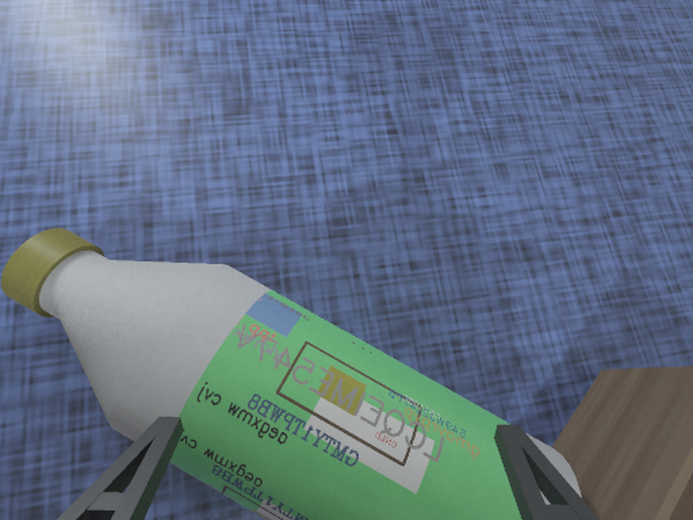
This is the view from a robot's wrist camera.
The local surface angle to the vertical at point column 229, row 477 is 44°.
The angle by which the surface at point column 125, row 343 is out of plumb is 61°.
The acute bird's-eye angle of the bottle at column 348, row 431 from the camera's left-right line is 28°.
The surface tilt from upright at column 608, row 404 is 0°.
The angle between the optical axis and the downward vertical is 18°.
